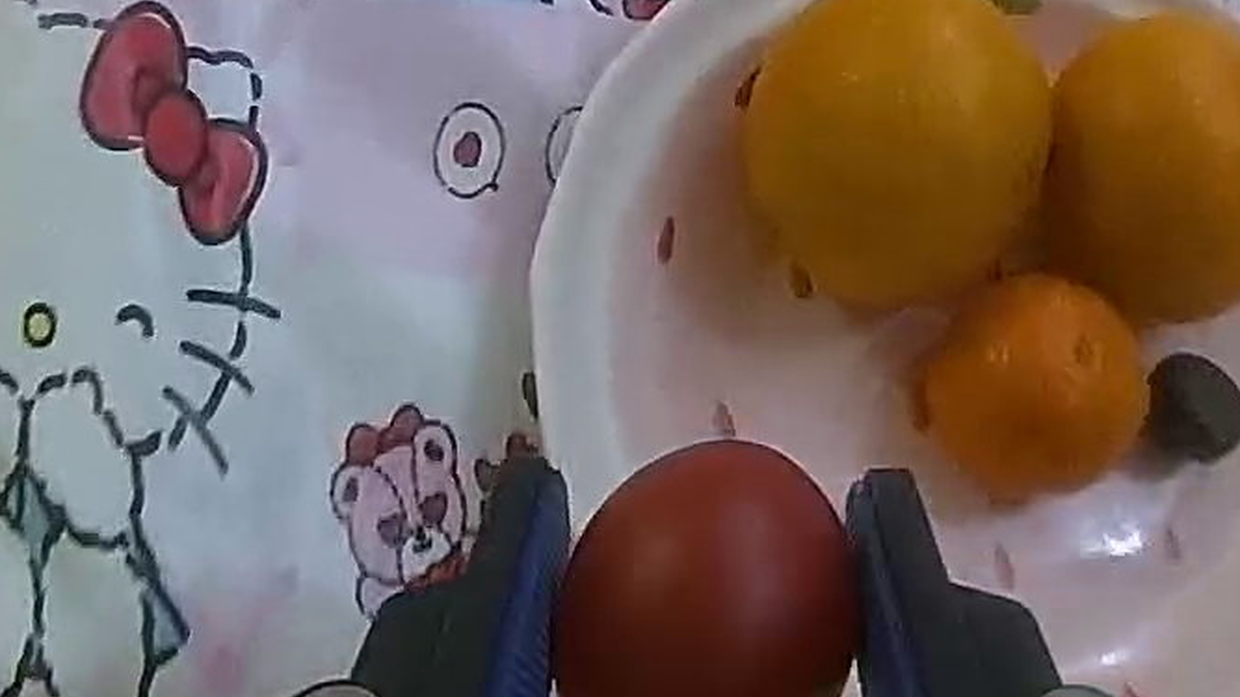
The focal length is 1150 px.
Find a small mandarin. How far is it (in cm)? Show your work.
Pixel: (1030, 383)
Edges: (965, 478), (1109, 302)
Size in the image = √((1109 − 965)² + (478 − 302)²) = 227 px
Actual size ≈ 4.3 cm
Distance from the camera = focal length × actual size / size in the image = 1150 × 4.3 / 227 = 21.8 cm
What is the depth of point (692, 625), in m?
0.10
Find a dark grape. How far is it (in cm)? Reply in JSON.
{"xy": [1196, 404], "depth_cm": 22.3}
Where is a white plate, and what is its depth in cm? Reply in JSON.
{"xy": [618, 207], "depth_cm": 21.4}
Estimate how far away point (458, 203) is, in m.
0.22
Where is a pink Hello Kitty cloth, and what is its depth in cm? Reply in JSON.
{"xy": [99, 171], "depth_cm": 18.8}
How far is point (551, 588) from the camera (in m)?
0.11
